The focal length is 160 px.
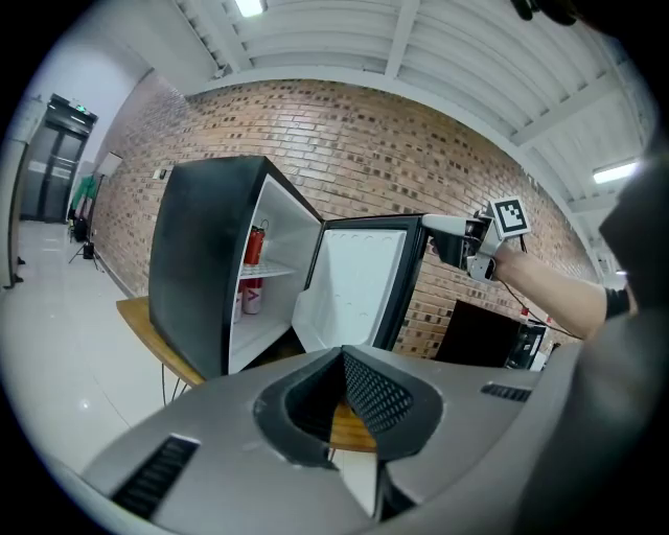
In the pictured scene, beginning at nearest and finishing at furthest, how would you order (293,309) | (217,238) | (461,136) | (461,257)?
1. (217,238)
2. (461,257)
3. (293,309)
4. (461,136)

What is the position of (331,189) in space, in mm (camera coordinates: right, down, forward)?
(-38, -436, 899)

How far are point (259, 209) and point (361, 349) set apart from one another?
55.1cm

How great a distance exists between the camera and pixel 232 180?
0.22 m

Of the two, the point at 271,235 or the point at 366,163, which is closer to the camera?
the point at 271,235

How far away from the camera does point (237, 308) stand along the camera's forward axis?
0.44 meters

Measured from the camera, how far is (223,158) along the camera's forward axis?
229 millimetres

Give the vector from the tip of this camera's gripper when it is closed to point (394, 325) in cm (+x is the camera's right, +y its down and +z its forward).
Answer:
(8.4, 5.0, 12.9)

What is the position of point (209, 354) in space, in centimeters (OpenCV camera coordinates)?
(-25.2, 18.3, 23.2)

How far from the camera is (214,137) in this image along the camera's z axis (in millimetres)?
883

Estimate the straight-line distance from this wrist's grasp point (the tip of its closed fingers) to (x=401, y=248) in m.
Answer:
0.21

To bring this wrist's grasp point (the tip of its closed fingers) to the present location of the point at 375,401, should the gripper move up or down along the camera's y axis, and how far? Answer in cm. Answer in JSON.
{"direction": "down", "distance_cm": 2.5}

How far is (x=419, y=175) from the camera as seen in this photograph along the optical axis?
2.908ft

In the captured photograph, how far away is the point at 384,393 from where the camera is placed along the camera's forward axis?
0.07m

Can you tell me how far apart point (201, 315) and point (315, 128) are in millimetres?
1209

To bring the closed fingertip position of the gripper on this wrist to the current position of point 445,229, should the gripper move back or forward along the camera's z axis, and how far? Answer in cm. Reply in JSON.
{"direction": "forward", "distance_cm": 11.9}

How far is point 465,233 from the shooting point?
21.4 centimetres

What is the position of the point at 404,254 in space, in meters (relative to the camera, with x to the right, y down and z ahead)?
(0.115, -0.013, 0.264)

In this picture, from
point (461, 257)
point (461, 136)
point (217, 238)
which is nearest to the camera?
point (217, 238)

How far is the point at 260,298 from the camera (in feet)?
1.85

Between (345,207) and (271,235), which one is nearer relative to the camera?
(271,235)

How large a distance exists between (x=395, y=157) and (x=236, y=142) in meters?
1.15

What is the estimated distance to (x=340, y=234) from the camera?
0.48m

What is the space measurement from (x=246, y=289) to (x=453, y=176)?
1.39 meters

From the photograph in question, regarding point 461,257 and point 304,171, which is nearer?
point 461,257

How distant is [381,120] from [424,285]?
3.855 ft

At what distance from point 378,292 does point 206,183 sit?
0.39 metres
